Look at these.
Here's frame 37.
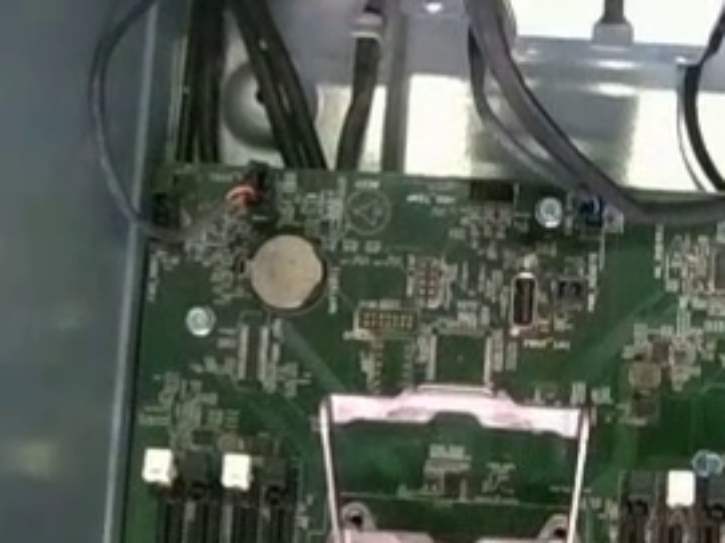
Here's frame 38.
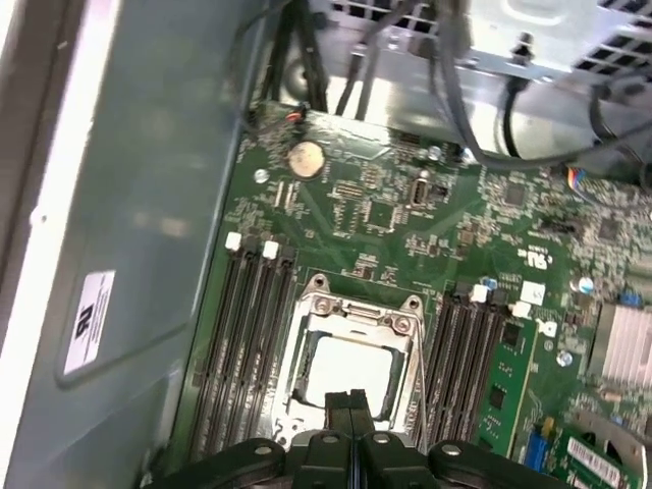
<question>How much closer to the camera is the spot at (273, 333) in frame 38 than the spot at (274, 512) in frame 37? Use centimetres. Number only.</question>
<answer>5.5</answer>
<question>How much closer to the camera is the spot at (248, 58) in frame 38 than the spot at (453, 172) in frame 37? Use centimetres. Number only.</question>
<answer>9.6</answer>
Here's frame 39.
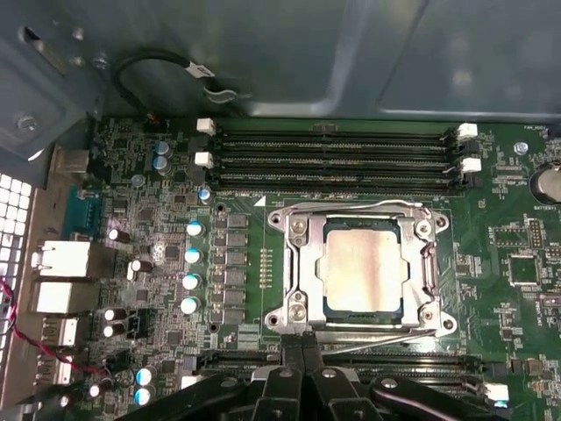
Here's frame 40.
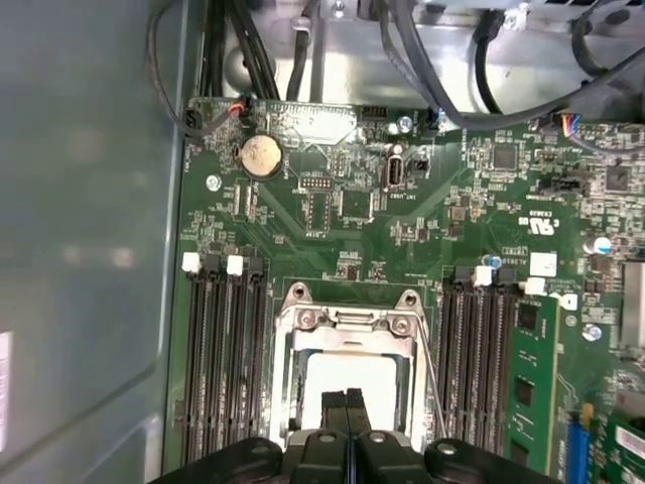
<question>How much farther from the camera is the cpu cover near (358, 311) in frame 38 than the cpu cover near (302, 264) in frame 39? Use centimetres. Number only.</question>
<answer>3.8</answer>
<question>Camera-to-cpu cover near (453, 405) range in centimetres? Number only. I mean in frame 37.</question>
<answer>24.2</answer>
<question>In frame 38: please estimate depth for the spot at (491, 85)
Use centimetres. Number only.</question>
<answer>24.8</answer>
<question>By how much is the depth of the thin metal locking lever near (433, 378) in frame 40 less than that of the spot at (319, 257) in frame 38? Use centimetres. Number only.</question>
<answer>3.6</answer>
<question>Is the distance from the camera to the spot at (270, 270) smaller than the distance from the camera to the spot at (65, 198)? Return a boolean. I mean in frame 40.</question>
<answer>false</answer>
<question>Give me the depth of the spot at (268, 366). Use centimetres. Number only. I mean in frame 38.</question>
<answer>22.9</answer>
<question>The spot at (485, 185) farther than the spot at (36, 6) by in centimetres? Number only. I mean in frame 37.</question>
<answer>6.1</answer>
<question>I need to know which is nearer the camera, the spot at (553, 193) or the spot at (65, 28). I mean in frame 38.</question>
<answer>spot at (65, 28)</answer>
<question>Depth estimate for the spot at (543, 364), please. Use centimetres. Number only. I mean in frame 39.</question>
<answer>18.3</answer>
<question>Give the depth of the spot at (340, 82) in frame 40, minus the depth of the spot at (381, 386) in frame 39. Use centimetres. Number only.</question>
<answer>11.1</answer>
